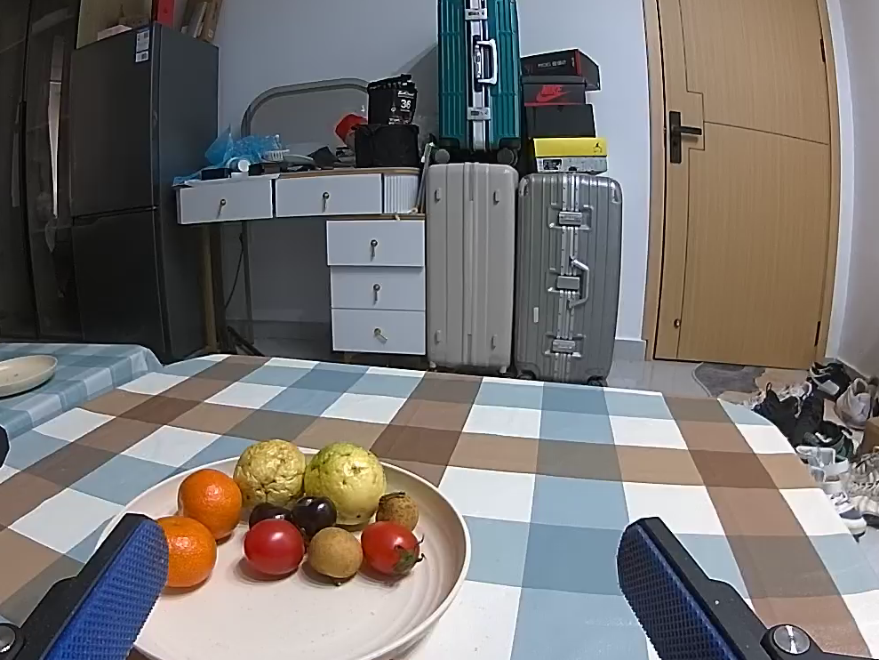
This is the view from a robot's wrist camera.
Input: Can the hand, opened 60 millimeters, get around the tomato located at (271, 544)? Answer yes or no.
Output: yes
Input: How far does the camera sit from the tomato located at (271, 544)?
Output: 271 millimeters
Input: Could you tell me how far apart the tomato located at (271, 544) and the beige plate located at (10, 376) really are?
Output: 906 millimeters
